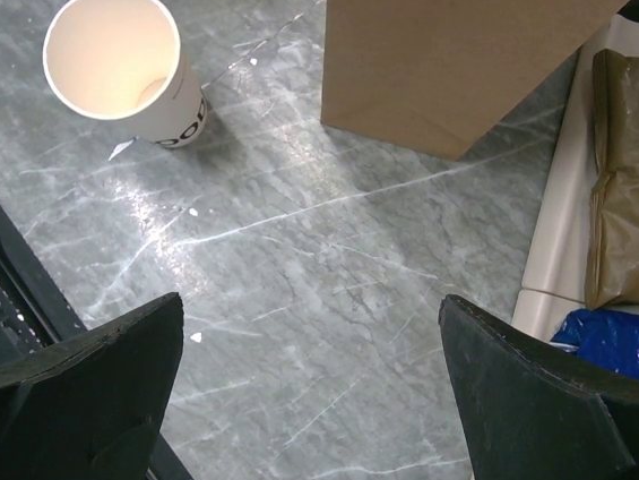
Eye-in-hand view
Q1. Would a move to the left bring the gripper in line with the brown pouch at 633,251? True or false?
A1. false

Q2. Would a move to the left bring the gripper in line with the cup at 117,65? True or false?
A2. true

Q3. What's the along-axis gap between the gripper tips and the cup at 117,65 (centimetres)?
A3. 24.1 cm

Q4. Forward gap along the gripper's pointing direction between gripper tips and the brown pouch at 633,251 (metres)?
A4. 0.121 m

